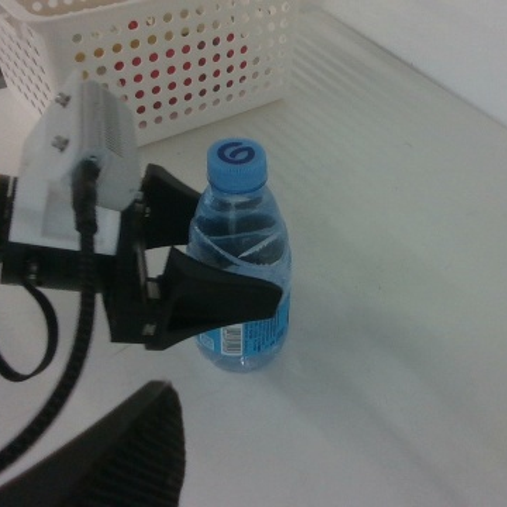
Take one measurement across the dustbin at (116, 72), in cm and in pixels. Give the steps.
True size ≈ 27.0 cm
Opposite edges: (2, 72), (285, 72)
Apparent size = 285 − 2 = 283 px
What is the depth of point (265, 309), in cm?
36.2
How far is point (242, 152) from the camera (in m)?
0.35
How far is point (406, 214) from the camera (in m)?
0.58
